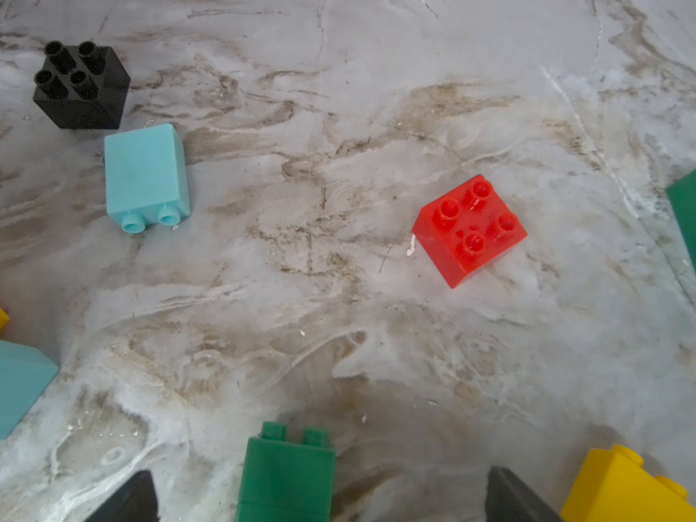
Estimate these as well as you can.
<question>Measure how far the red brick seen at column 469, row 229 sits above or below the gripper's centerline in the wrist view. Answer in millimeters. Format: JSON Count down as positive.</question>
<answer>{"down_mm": -34}</answer>
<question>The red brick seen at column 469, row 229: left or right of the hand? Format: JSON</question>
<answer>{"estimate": "right"}</answer>
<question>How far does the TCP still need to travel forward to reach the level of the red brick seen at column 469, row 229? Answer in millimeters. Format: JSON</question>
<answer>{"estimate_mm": 84}</answer>
